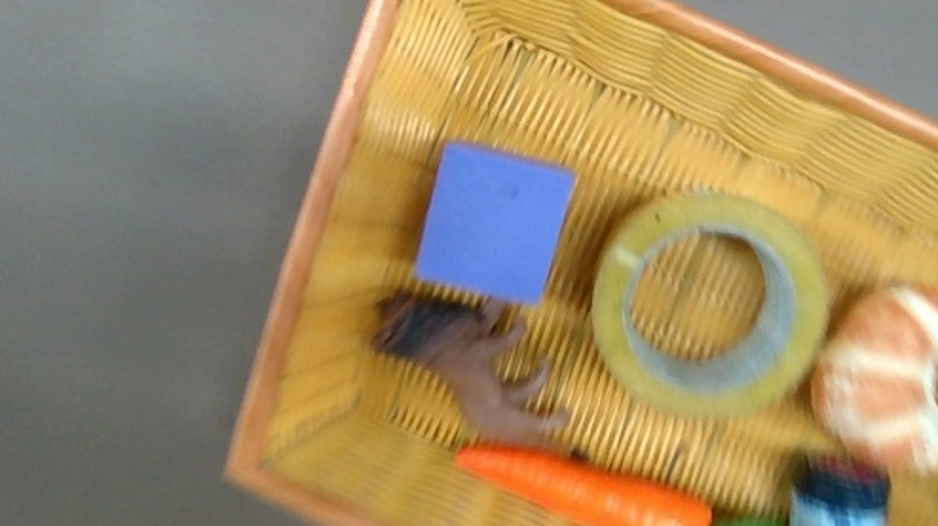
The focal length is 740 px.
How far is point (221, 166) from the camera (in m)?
0.391
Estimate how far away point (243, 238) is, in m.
0.398
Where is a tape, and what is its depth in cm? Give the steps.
Location: (735, 382)
Endpoints: (593, 304), (826, 304)
Size in pixels = 826 − 593 = 233 px
Physical size ≈ 11.2 cm
Distance = focal length × physical size ÷ size in pixels = 740 × 11.2 ÷ 233 = 35.6 cm
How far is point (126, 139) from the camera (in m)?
0.390
